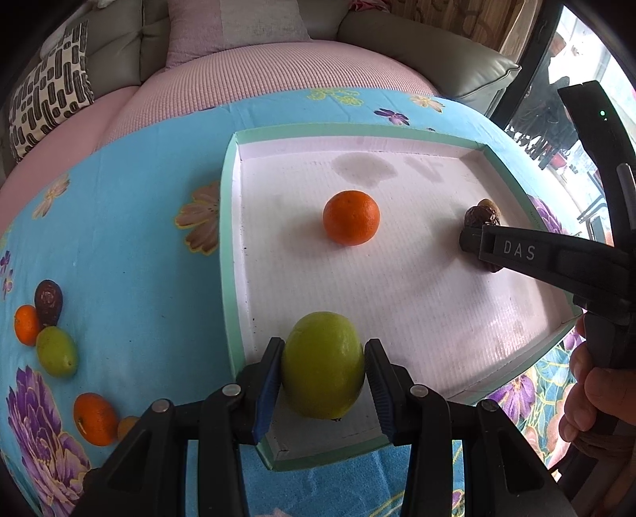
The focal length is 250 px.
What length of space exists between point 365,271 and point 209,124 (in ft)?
0.803

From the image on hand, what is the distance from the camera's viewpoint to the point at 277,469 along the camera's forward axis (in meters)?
0.078

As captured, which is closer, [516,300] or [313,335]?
[313,335]

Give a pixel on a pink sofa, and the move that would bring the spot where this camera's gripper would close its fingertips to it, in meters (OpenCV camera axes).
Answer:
(239,80), offset (-0.138, -0.367, 0.156)

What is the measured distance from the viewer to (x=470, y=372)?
0.134m

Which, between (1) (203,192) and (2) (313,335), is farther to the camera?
(1) (203,192)

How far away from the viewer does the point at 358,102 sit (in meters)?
0.267

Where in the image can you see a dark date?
[48,301]

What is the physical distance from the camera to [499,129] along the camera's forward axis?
32.4 cm

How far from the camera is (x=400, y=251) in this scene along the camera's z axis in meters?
0.165

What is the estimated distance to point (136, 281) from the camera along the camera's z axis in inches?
5.40

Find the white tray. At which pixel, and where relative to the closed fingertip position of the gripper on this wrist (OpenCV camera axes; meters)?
(229, 247), offset (-0.051, -0.053, -0.004)

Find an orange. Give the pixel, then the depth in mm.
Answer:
(351, 222), 140 mm

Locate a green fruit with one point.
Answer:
(57, 351)

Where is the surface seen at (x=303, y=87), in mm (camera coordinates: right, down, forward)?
(-31, -319, 311)

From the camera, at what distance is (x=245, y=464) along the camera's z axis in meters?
0.101

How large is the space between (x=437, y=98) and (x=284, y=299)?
0.476 meters

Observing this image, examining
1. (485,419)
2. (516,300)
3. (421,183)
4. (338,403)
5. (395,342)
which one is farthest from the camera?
(421,183)

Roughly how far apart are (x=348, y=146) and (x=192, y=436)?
9.45 inches

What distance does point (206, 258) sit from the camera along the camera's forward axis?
15.1cm

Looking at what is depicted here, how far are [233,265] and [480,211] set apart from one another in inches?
7.14

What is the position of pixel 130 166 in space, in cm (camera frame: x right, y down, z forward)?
(-20.9, -12.4, 18.4)
